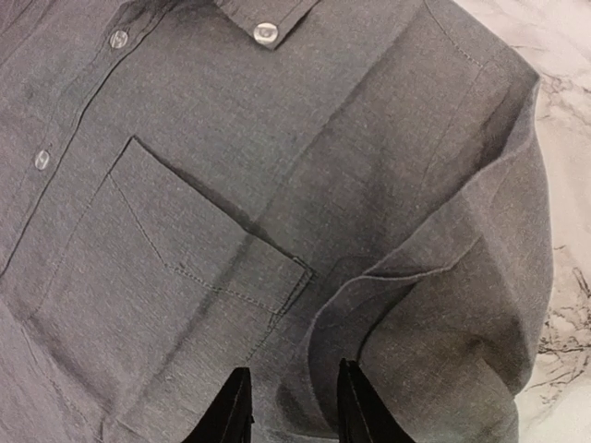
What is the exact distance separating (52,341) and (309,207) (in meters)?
0.16

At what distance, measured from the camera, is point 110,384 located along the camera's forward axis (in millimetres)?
128

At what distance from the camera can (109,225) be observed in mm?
139

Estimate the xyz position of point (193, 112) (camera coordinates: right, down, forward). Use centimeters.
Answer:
(-4.5, -5.1, 14.1)

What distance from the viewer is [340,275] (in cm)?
12.2

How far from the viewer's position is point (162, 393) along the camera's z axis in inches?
4.94

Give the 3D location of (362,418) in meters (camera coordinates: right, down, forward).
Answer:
(0.017, 0.047, 0.063)

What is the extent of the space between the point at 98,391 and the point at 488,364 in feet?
0.59

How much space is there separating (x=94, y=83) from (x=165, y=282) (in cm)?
12.5

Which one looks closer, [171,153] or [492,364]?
[492,364]

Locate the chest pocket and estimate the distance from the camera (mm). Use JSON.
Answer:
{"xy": [166, 257], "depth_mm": 133}

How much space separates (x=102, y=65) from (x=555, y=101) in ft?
0.85

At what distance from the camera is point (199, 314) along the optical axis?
0.13 meters

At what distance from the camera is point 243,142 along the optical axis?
0.14m

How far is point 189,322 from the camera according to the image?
12.8 cm

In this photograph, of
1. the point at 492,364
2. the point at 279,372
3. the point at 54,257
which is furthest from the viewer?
the point at 54,257

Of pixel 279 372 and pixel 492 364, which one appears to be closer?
pixel 492 364

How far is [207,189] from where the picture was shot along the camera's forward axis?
0.442 ft
